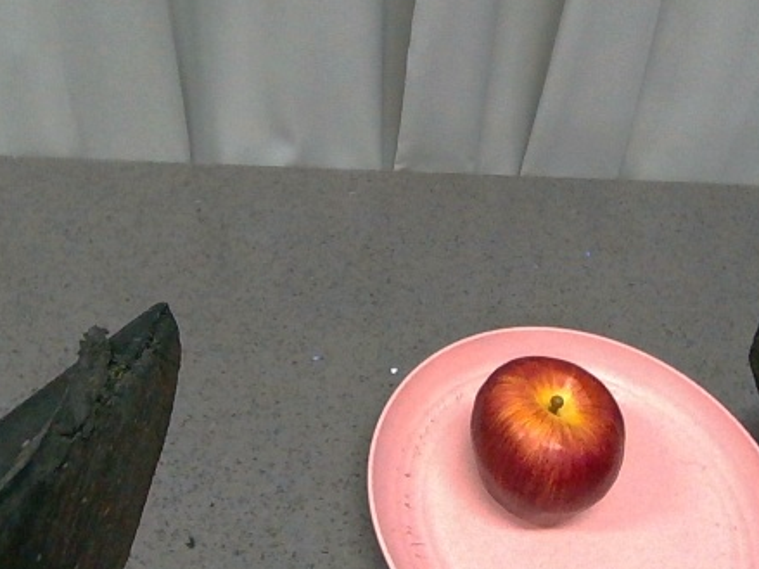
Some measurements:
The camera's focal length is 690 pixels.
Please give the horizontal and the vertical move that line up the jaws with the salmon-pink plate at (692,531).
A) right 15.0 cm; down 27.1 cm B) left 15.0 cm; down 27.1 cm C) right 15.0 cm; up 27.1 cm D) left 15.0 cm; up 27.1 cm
A) right 15.0 cm; down 27.1 cm
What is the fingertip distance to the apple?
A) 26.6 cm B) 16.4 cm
A) 26.6 cm
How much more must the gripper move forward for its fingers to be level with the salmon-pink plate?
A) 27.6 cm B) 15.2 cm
B) 15.2 cm
